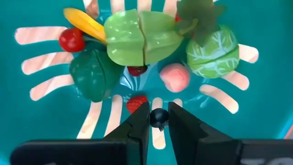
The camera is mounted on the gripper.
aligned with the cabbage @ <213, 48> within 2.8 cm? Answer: no
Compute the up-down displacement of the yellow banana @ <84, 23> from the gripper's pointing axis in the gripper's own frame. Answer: 6.2 cm up
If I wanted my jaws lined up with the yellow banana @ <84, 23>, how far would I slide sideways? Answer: 7.3 cm to the left
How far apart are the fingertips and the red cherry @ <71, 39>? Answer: approximately 11.5 cm
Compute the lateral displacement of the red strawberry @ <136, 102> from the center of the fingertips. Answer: 2.4 cm to the left
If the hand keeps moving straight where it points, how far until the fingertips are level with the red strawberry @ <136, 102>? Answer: approximately 6.8 cm
